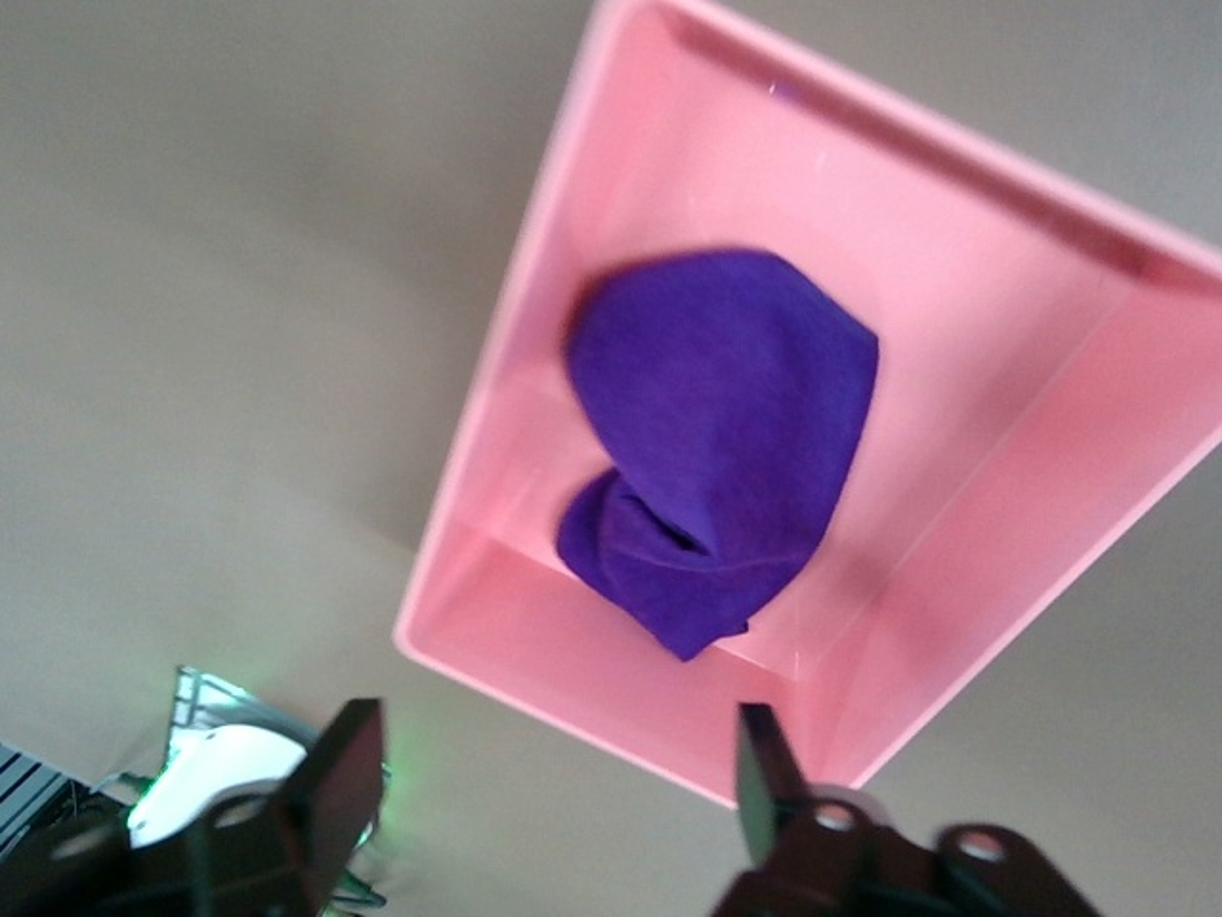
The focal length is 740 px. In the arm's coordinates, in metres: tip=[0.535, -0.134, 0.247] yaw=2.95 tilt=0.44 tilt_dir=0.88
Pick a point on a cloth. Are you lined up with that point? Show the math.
Cloth: pixel (722, 381)
Spot straight below the gripper: (689, 366)
Gap right in the picture ~ 0.016 m
Gap up in the picture ~ -0.006 m
Picture right, in the arm's axes = (cos(yaw), sin(yaw)) = (cos(2.95), sin(2.95)) = (-0.982, 0.190)
Picture up, in the arm's axes = (-sin(yaw), cos(yaw)) = (-0.190, -0.982)
Move = gap right * picture right + gap up * picture up = 0.016 * (-0.982, 0.190) + (-0.006) * (-0.190, -0.982) = (-0.015, 0.009) m
New position = tip + move = (0.535, -0.134) + (-0.015, 0.009) = (0.520, -0.125) m
Length of the move = sqrt((-0.015)**2 + 0.009**2) = 0.017 m
Lined up (within 0.02 m)? 0.017 < 0.02, so yes
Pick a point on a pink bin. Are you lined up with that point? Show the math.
Pink bin: pixel (1045, 323)
Spot straight below the gripper: (689, 366)
Gap right in the picture ~ 0.158 m
Gap up in the picture ~ 0.026 m
Picture right, in the arm's axes = (cos(yaw), sin(yaw)) = (cos(2.95), sin(2.95)) = (-0.982, 0.190)
Picture up, in the arm's axes = (-sin(yaw), cos(yaw)) = (-0.190, -0.982)
Move = gap right * picture right + gap up * picture up = 0.158 * (-0.982, 0.190) + 0.026 * (-0.190, -0.982) = (-0.160, 0.004) m
New position = tip + move = (0.535, -0.134) + (-0.160, 0.004) = (0.375, -0.130) m
Length of the move = sqrt((-0.160)**2 + 0.004**2) = 0.160 m
Lined up (within 0.02 m)? 0.160 >= 0.02, so no
